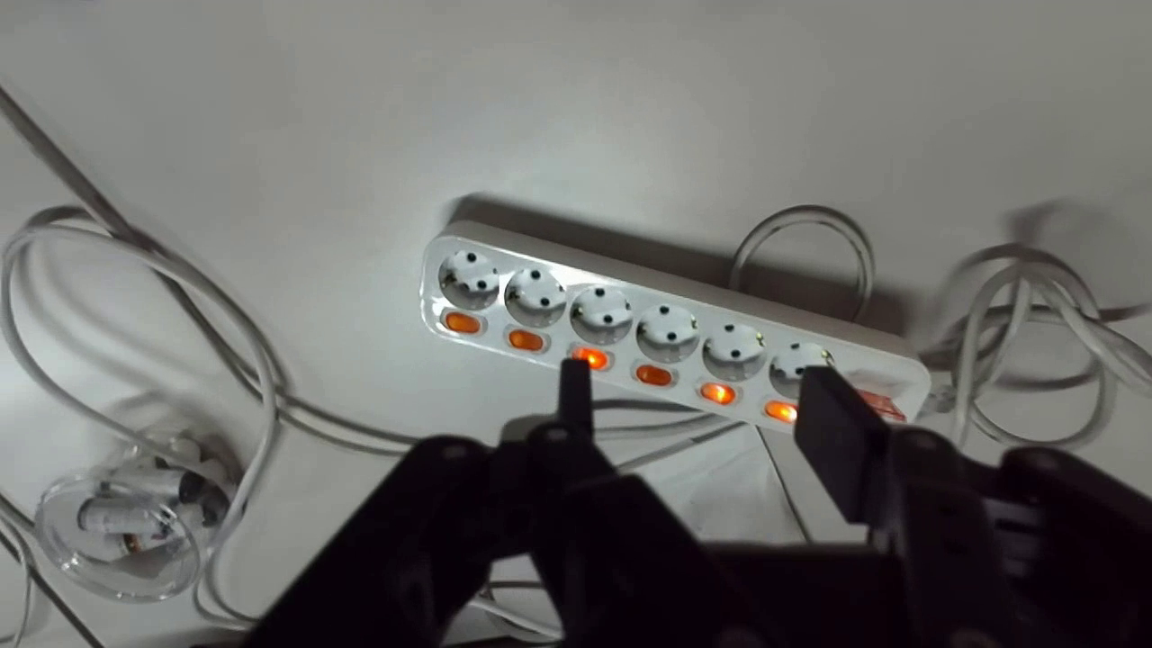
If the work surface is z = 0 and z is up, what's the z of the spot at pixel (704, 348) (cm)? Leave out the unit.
4.1
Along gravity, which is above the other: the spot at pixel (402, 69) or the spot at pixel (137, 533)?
spot at pixel (137, 533)
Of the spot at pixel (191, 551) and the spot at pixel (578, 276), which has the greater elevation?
spot at pixel (191, 551)
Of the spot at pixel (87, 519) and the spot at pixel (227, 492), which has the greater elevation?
spot at pixel (87, 519)
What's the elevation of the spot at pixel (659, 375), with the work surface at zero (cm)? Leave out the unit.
4.7
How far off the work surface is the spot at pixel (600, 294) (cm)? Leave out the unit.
2.8
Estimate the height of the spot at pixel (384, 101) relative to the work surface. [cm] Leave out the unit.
0.0
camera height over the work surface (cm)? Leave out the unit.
41.1
